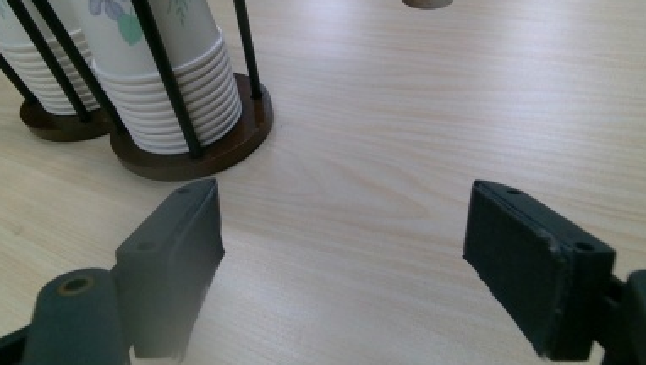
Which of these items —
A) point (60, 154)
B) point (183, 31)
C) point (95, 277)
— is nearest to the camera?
point (95, 277)

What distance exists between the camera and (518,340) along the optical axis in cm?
14.2

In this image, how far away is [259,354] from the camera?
0.473 feet

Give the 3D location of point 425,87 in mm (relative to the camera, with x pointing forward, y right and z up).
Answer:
(265, 73, 69)

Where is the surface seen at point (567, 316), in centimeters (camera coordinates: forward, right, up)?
(7.0, 4.6, -2.5)

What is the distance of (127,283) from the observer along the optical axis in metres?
0.063

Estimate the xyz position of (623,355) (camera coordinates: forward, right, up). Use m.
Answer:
(0.065, 0.051, -0.030)

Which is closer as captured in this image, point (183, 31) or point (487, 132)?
point (183, 31)

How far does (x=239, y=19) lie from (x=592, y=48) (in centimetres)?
26.4

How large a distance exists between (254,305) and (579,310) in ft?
0.398

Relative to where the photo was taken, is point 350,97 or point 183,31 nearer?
point 183,31

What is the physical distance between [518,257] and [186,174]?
7.09 inches

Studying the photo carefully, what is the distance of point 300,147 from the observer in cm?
22.8

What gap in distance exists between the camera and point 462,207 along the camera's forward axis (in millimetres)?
188

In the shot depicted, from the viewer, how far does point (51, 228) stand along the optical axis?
19.7cm

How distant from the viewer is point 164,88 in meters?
0.183

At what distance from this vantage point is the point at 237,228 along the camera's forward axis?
18.8 cm

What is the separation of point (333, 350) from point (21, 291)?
0.499 ft

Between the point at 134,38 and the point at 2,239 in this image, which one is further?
the point at 2,239

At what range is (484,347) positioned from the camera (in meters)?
0.141

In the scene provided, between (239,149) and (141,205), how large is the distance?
64 mm

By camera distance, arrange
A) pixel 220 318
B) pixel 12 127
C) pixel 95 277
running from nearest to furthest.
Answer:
pixel 95 277
pixel 220 318
pixel 12 127

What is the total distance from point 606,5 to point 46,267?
18.27 inches
